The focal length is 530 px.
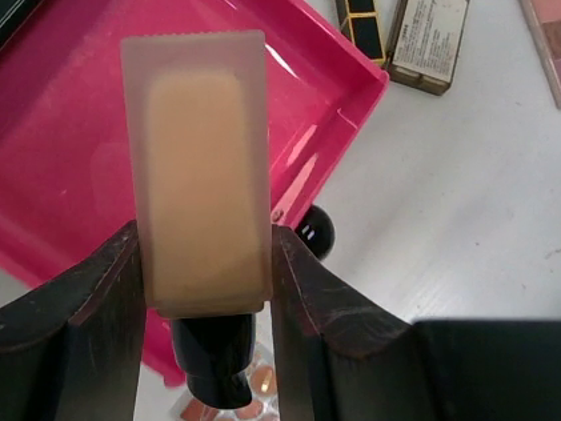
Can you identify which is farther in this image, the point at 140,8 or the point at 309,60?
the point at 309,60

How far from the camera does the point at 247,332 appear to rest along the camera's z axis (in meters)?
0.144

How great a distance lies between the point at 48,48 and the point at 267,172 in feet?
0.500

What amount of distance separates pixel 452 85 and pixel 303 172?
0.212 metres

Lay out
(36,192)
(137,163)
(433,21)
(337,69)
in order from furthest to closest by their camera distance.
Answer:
(433,21) → (337,69) → (36,192) → (137,163)

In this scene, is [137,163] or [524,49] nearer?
[137,163]

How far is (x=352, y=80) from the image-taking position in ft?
0.856

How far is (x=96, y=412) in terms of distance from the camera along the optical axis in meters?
0.089

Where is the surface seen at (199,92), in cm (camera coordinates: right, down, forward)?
(-1.9, -2.7, 11.7)

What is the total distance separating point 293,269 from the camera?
0.109 meters

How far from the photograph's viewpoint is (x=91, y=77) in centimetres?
23.3

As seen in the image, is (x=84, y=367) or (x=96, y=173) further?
(x=96, y=173)

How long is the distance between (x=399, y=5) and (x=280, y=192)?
0.235 metres

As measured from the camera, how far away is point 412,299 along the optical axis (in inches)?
14.75

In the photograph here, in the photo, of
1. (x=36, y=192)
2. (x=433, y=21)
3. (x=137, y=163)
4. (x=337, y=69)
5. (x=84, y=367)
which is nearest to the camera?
(x=84, y=367)

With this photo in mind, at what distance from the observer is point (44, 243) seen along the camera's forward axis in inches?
8.82

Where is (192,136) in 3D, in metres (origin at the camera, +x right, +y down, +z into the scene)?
(-0.020, -0.017, 0.119)

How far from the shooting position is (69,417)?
0.244ft

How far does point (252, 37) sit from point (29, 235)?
0.154 metres

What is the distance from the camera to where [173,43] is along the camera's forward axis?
0.371 feet

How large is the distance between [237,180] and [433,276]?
0.285m

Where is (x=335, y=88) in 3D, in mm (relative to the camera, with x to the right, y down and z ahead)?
(28, -63, 269)

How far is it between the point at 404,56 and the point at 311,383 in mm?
354
